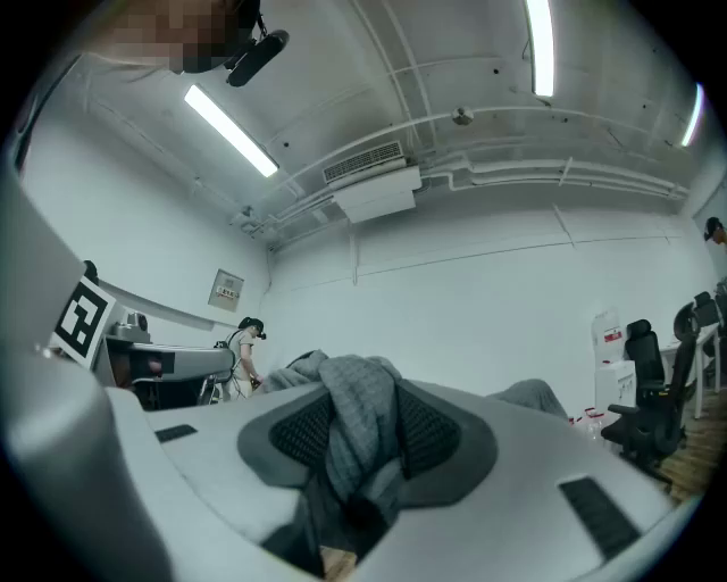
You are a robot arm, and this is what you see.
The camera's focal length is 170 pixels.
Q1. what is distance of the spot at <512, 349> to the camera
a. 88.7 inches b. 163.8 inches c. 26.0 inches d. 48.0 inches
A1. d

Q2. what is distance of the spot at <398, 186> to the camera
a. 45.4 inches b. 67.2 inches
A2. b

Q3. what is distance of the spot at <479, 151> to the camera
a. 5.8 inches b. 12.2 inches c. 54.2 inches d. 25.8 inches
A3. c

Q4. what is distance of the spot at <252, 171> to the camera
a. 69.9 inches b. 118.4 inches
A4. a

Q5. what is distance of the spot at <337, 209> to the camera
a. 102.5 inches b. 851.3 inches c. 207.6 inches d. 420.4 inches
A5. a

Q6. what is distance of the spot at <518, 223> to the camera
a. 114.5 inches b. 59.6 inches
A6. b

